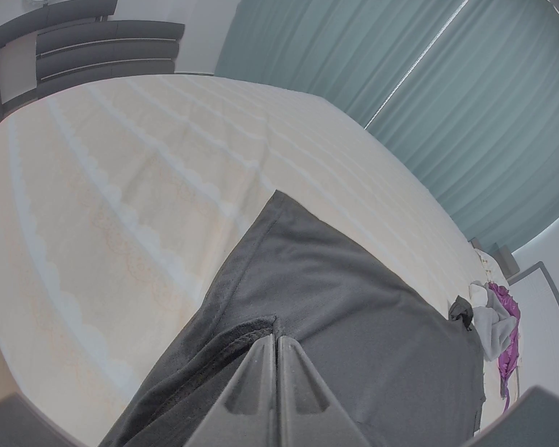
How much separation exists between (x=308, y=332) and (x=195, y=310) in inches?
3.44

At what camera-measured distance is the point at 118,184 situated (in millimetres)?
140

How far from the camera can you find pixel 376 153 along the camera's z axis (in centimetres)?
71.5

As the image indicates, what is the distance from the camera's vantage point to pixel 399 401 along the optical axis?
0.118 metres

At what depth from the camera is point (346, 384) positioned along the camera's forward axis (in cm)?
11.7

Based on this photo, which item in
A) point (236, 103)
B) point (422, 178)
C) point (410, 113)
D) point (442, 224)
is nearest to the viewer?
point (236, 103)

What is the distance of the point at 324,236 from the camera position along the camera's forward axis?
205 millimetres

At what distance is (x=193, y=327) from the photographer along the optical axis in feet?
0.337

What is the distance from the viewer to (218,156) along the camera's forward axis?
0.739ft

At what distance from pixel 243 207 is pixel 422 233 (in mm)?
472

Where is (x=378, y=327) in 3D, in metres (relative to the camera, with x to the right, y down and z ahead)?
(0.108, 0.110, 0.169)

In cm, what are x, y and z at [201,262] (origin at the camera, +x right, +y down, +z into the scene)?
(-6.1, 2.9, 13.8)

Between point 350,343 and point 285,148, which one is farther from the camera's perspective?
point 285,148

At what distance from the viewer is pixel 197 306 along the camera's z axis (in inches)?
4.59

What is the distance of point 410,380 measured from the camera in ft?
0.460

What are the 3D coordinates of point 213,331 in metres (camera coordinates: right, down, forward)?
(-0.044, 0.070, 0.106)

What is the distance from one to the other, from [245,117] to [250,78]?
1.756 m

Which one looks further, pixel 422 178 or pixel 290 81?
pixel 290 81

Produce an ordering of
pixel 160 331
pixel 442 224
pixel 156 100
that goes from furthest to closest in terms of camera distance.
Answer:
pixel 442 224 > pixel 156 100 > pixel 160 331

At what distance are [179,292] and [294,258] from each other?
0.102 metres

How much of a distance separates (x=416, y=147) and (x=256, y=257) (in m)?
1.556

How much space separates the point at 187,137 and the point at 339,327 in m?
0.284

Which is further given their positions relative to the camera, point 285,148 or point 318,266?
point 285,148
